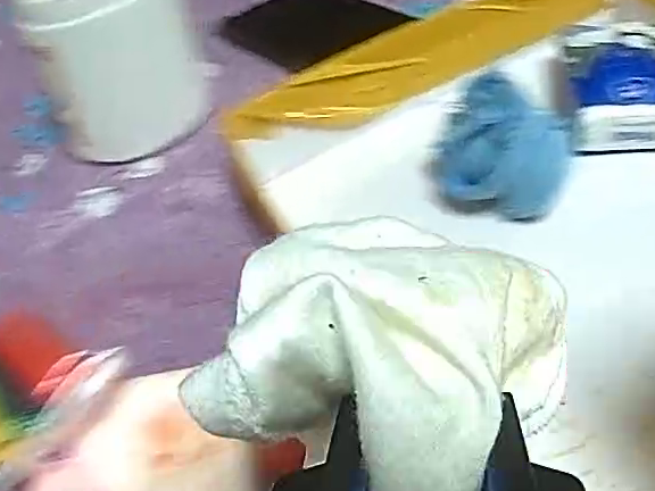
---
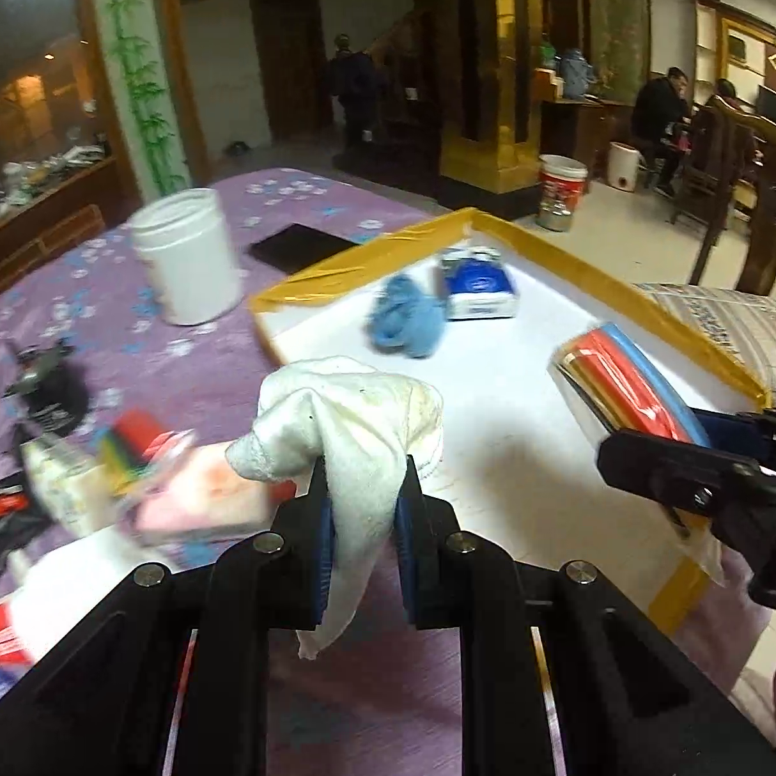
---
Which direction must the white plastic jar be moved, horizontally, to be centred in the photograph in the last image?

Right

